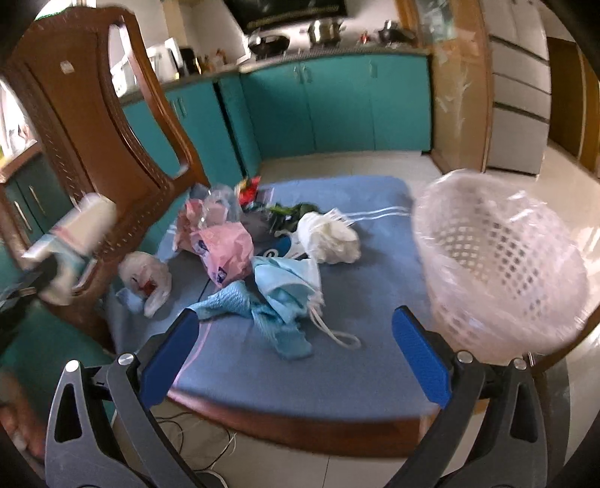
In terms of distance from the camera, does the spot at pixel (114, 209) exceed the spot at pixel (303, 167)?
No
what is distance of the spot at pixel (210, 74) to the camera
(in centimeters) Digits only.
93.4
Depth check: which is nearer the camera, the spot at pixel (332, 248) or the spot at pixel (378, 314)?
spot at pixel (378, 314)
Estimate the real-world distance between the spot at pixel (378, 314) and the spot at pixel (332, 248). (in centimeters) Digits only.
8.3
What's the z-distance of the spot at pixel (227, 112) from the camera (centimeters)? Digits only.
114.8
